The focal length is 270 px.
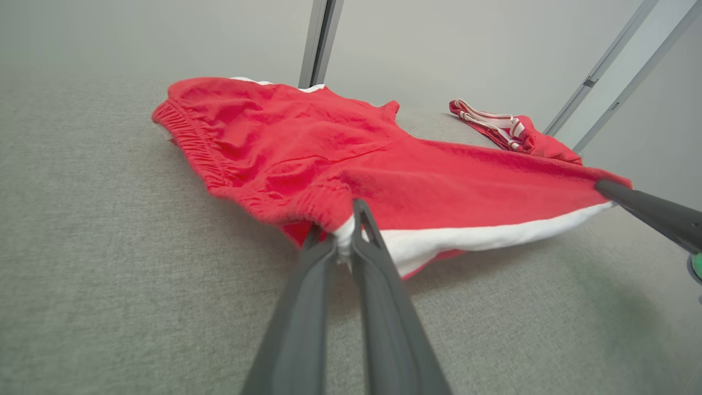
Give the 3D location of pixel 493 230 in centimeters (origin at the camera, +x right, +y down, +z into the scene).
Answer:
(8.2, 2.3, 15.5)

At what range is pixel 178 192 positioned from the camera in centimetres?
18.0

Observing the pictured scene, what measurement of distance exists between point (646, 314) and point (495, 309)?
18.5cm

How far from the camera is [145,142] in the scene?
8.16 inches

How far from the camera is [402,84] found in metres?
0.786

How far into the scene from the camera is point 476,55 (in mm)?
801

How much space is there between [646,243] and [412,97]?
63.8cm

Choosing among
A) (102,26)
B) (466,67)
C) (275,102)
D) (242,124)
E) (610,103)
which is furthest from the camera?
(610,103)

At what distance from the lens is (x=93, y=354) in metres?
0.110

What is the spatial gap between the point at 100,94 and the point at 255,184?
22.1cm

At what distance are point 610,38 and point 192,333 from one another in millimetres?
1521

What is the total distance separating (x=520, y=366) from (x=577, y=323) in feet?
0.261

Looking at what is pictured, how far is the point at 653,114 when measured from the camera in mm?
1031

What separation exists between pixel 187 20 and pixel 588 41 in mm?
1280

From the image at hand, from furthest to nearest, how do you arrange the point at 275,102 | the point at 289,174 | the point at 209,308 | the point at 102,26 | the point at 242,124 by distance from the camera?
the point at 102,26, the point at 275,102, the point at 242,124, the point at 289,174, the point at 209,308

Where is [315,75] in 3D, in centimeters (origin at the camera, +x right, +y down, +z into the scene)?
(-9.4, -30.1, 70.3)

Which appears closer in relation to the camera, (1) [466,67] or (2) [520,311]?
(2) [520,311]

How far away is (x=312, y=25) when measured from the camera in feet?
1.988

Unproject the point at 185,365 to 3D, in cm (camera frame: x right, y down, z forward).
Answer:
(-7.4, 7.8, 11.8)

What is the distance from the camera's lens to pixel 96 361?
109mm

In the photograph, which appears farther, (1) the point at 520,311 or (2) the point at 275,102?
(2) the point at 275,102

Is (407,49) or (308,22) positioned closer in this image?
(308,22)

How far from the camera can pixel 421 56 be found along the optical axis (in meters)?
0.745
